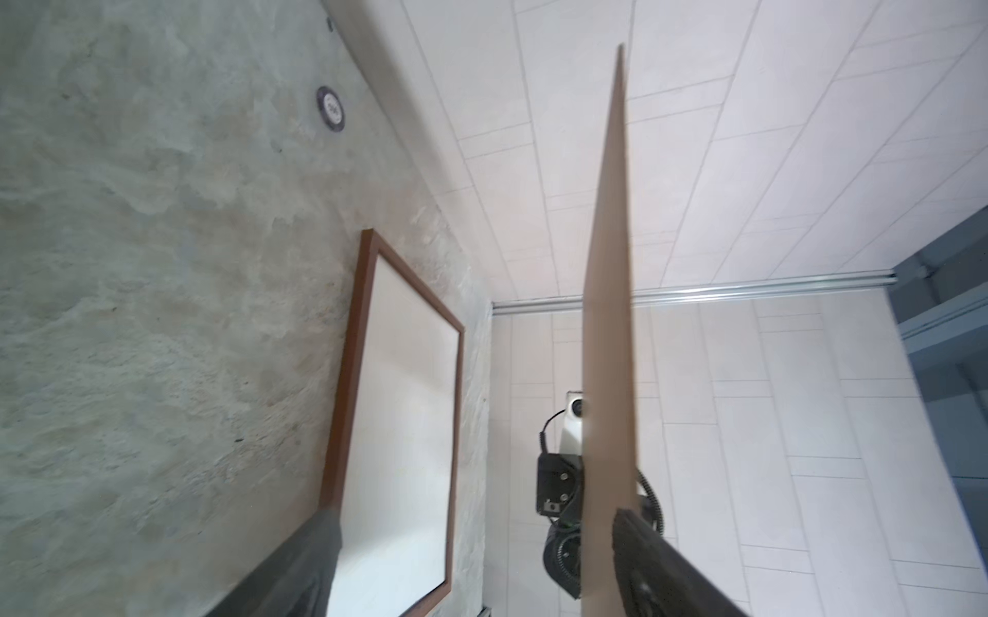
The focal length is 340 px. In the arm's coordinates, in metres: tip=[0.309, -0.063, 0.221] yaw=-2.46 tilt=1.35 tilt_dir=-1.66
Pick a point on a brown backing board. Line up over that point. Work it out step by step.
Brown backing board: pixel (375, 247)
Going straight down, the gripper lands at: (20, 495)
Error right in the image ≈ 0.216 m
Error up in the image ≈ 0.228 m
Image right, in the arm's axes = (cos(yaw), sin(yaw)) = (cos(-2.46), sin(-2.46)) = (-0.777, -0.630)
Image up, in the arm's axes = (-sin(yaw), cos(yaw)) = (0.630, -0.777)
Move = error right × image right + error up × image up = 0.216 × (-0.777, -0.630) + 0.228 × (0.630, -0.777) = (-0.024, -0.313) m
Target = tip + move = (0.309, -0.063) + (-0.024, -0.313) = (0.285, -0.376) m
Length of the move = √((-0.024)² + (-0.313)²) = 0.314 m
Already lined up (within 0.02 m)? 0.314 ≥ 0.02, so no
